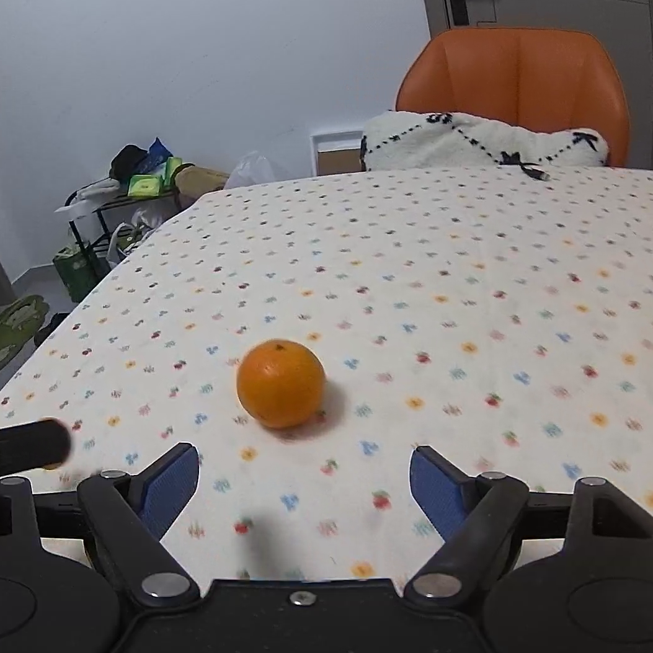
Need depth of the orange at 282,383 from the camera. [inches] 7.7 inches
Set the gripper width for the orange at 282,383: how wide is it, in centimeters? 4.1 centimeters
